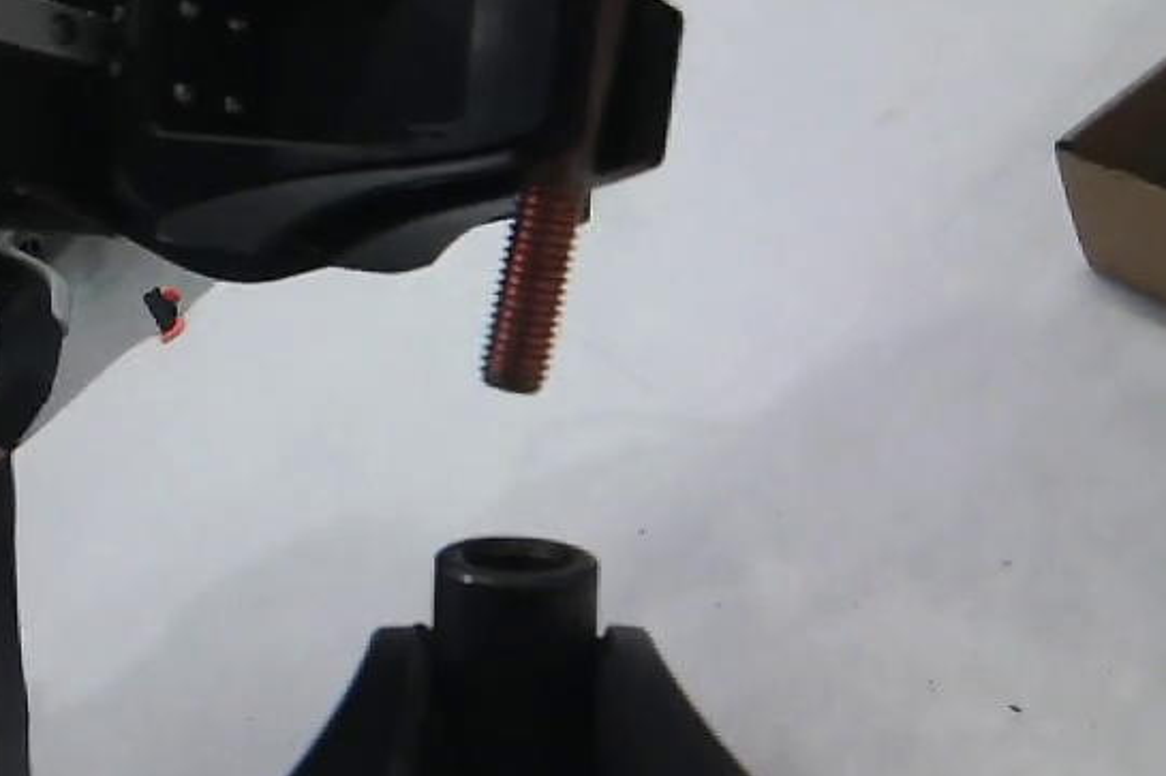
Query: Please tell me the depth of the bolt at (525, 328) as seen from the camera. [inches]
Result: 5.0 inches
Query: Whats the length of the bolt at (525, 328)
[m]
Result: 0.025 meters
